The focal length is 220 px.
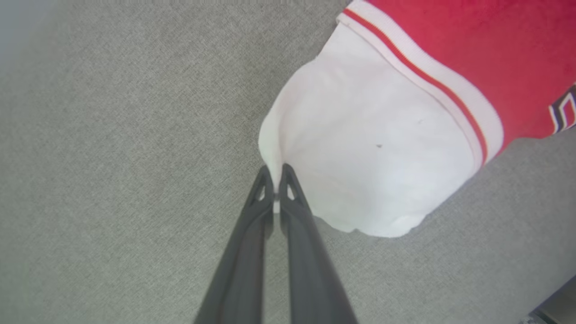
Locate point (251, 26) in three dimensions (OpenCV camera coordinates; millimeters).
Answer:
(-25, -90, 152)

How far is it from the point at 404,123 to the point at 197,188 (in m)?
0.15

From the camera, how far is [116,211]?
169 mm

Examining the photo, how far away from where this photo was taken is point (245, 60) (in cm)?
15.4

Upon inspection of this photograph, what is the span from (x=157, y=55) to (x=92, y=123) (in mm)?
76

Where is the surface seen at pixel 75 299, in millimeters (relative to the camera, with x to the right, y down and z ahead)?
(-186, 127, 180)

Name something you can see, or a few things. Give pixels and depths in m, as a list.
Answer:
- garment [373, 148]: 0.142 m

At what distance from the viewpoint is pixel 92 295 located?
177 millimetres

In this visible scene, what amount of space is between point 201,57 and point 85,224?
165 millimetres

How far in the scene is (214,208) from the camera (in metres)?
0.16

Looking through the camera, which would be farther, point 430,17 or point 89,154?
point 89,154

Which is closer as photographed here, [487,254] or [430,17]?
[430,17]

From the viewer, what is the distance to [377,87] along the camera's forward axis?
0.14m

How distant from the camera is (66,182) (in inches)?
6.80

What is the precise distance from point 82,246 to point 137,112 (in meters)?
0.12

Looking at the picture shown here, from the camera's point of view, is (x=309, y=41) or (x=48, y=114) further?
(x=48, y=114)

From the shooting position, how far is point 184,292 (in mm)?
170

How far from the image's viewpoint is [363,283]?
0.16 metres
